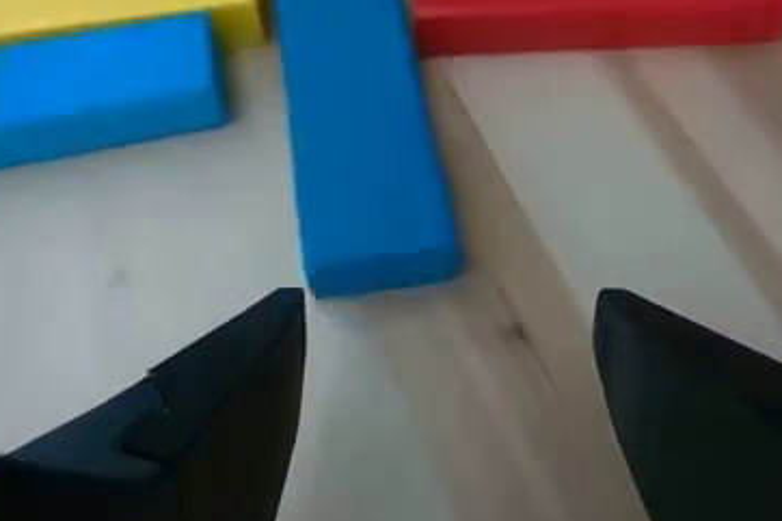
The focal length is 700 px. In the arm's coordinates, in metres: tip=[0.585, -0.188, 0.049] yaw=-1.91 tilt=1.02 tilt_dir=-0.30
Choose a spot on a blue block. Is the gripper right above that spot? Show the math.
Blue block: at (376, 221)
Where the gripper would land: (455, 379)
Offset right in the picture ≈ -0.013 m
Offset up in the picture ≈ 0.024 m
Picture right, in the arm's axes = (cos(yaw), sin(yaw)) = (cos(-1.91), sin(-1.91)) = (-0.333, -0.943)
Picture up, in the arm's axes = (-sin(yaw), cos(yaw)) = (0.943, -0.333)
Move = offset right × picture right + offset up × picture up = -0.013 × (-0.333, -0.943) + 0.024 × (0.943, -0.333) = (0.027, 0.004) m
Goal = tip + move = (0.585, -0.188) + (0.027, 0.004) = (0.612, -0.184) m
Length of the move = √(0.027² + 0.004²) = 0.027 m
Lined up (within 0.02 m)? 0.027 ≥ 0.02, so no
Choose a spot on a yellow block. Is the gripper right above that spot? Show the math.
Yellow block: at (11, 1)
Where the gripper would land: (455, 379)
Offset right in the picture ≈ -0.096 m
Offset up in the picture ≈ 0.083 m
Picture right, in the arm's axes = (cos(yaw), sin(yaw)) = (cos(-1.91), sin(-1.91)) = (-0.333, -0.943)
Picture up, in the arm's axes = (-sin(yaw), cos(yaw)) = (0.943, -0.333)
Move = offset right × picture right + offset up × picture up = -0.096 × (-0.333, -0.943) + 0.083 × (0.943, -0.333) = (0.110, 0.063) m
Goal = tip + move = (0.585, -0.188) + (0.110, 0.063) = (0.695, -0.125) m
Length of the move = √(0.110² + 0.063²) = 0.127 m
Lined up (within 0.02 m)? 0.127 ≥ 0.02, so no
